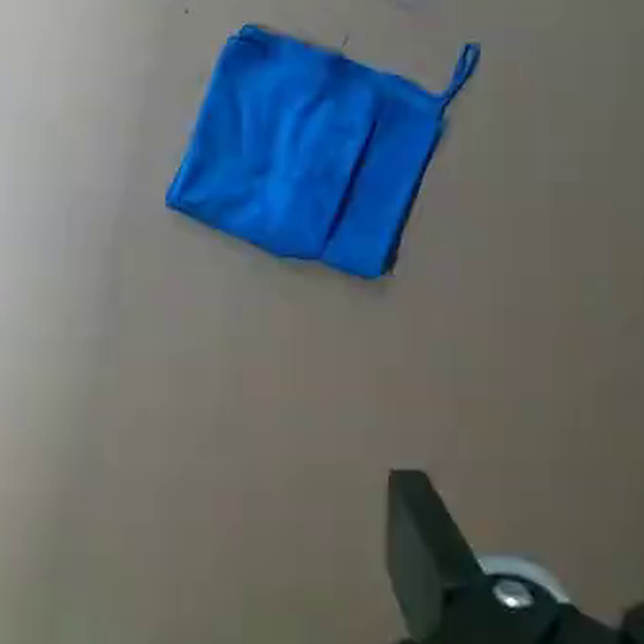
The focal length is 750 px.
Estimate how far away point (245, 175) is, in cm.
55.1
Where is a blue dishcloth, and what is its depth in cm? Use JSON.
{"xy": [312, 145], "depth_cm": 54.5}
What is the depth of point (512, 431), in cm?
58.6
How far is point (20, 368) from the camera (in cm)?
59.1
